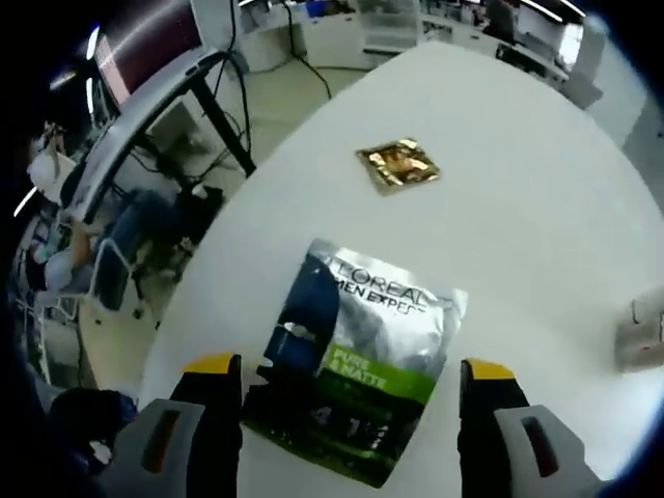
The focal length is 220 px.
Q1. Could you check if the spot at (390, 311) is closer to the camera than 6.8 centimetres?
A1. No

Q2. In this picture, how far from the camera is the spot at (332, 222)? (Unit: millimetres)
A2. Roughly 173 millimetres

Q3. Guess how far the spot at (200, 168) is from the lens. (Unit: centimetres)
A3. Roughly 129.6 centimetres

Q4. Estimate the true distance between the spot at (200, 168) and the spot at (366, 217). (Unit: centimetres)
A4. Roughly 172.0 centimetres

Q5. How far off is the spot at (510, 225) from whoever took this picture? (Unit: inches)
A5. Roughly 6.1 inches

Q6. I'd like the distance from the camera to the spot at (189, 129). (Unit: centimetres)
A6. Roughly 106.6 centimetres

